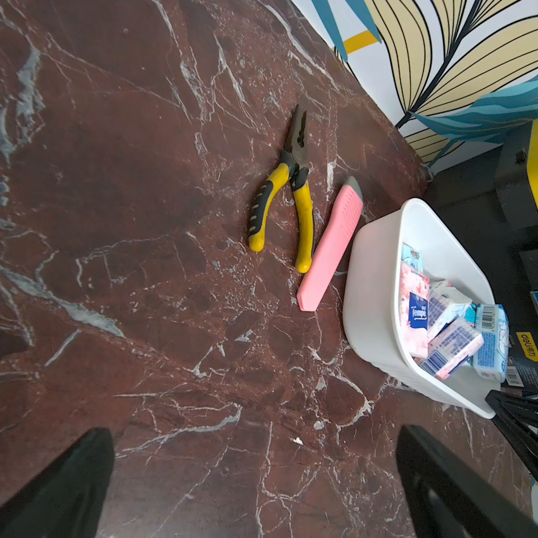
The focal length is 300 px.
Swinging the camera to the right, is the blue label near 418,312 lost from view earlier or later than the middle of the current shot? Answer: Later.
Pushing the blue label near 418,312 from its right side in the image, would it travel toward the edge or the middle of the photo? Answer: The middle.
